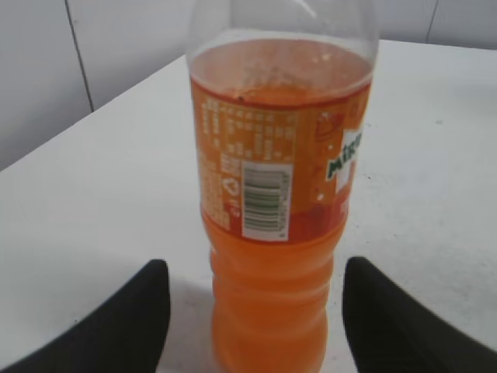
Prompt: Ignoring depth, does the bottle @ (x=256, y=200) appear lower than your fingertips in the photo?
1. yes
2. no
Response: 2.

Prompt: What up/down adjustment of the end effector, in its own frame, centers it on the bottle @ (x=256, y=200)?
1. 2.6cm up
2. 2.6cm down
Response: 1.

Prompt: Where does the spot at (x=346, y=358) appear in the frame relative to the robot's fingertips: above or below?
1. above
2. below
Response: 2.

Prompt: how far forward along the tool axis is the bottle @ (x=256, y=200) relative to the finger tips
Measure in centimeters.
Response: 0.7cm.

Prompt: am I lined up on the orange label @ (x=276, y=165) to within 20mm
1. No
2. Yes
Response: 1.

